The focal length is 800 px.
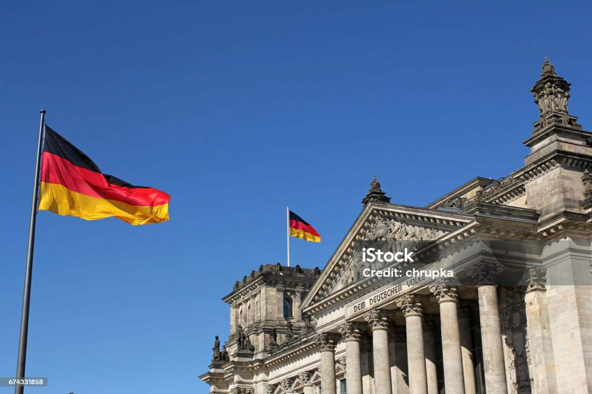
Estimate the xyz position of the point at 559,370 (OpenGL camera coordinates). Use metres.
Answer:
(11.61, -7.63, -35.34)

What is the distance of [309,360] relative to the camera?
5972 cm

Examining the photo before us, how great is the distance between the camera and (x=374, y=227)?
4459 cm

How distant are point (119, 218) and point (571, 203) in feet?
70.4

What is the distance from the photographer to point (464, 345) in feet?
134

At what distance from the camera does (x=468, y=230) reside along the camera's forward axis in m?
36.6

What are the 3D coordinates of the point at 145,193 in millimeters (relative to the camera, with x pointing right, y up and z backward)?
(-4820, 102, -25766)

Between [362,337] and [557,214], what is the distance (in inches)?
601

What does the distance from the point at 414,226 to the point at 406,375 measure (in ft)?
31.4

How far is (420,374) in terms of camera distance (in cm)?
3969

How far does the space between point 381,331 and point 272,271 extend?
2934 cm

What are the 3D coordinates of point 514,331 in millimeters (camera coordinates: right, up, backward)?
(10257, -6301, -37594)

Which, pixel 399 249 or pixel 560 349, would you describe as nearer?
pixel 560 349

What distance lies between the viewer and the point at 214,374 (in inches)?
2766

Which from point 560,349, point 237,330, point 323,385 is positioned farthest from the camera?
point 237,330

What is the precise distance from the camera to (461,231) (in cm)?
3688

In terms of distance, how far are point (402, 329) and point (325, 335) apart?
521cm

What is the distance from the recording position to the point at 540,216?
123 feet

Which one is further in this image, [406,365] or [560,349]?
[406,365]

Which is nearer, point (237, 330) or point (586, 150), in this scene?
point (586, 150)

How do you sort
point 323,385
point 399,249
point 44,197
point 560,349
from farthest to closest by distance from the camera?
point 323,385, point 399,249, point 560,349, point 44,197

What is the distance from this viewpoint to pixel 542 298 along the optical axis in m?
36.7

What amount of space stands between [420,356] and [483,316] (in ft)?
17.4
